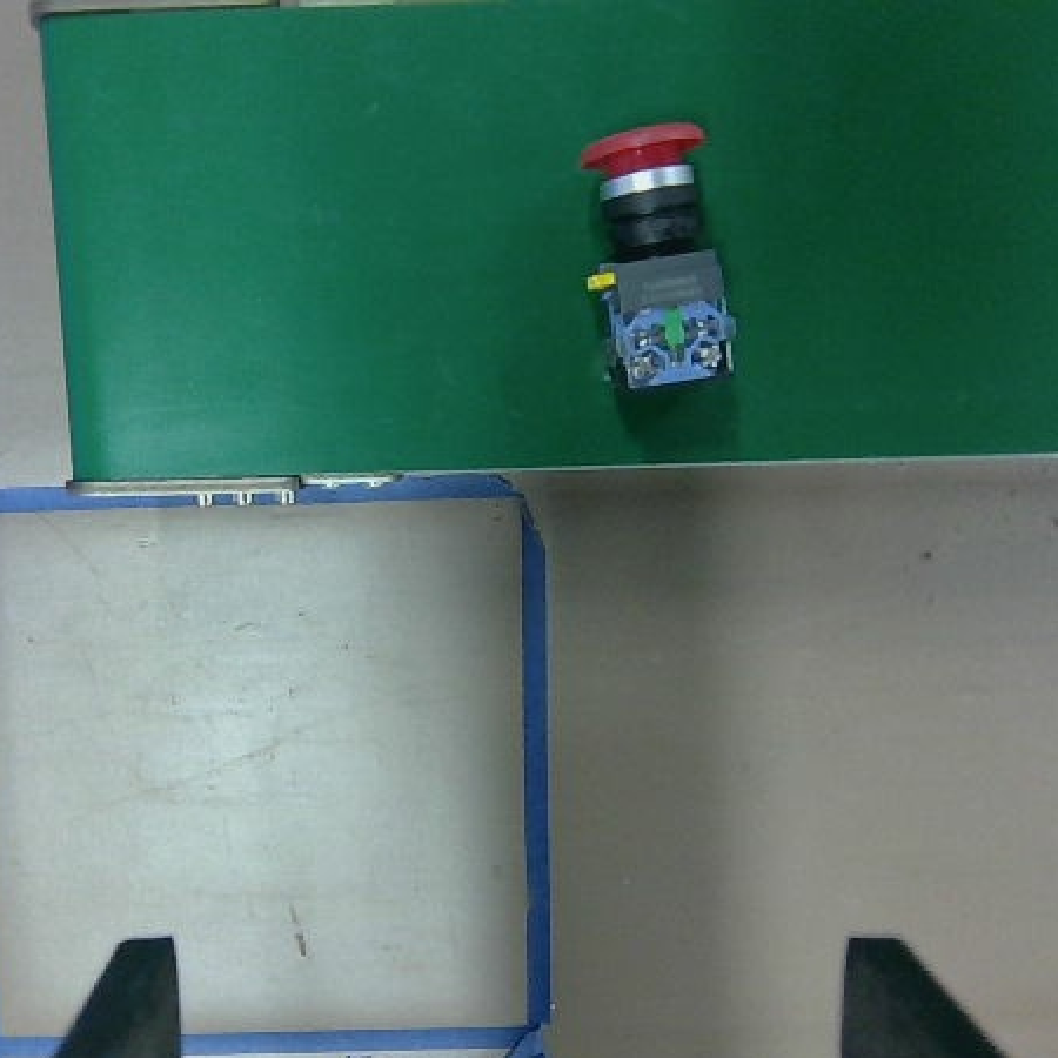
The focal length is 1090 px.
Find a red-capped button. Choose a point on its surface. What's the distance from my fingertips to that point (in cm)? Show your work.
Where the fingertips would meet: at (521, 959), depth ≈ 16.0 cm
Red-capped button: at (652, 146), depth ≈ 34.6 cm
Forward = object depth - fingertip depth = 34.6 - 16.0 = 18.6 cm
Right of the fingertips ≈ 5.6 cm
Down from the fingertips ≈ -19.1 cm
Straight-line distance = √(forward² + right² + down²) = √(18.6² + 5.6² + (-19.1)²) = 27.2 cm
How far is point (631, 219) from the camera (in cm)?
35.4
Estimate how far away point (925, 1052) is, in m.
0.121
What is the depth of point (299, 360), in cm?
36.8
